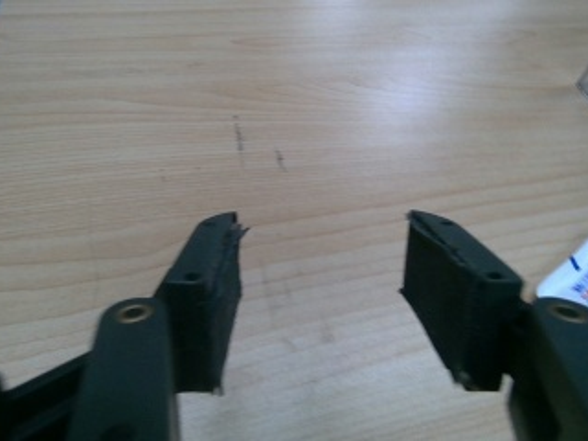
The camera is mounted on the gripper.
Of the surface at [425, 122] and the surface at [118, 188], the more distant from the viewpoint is the surface at [425, 122].
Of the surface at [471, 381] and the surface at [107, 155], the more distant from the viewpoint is the surface at [107, 155].
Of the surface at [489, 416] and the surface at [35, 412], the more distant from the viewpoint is the surface at [489, 416].
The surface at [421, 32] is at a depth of 32.2 centimetres.
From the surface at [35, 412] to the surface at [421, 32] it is 34.9 centimetres.
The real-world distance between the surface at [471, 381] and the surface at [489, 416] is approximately 9.7 centimetres.
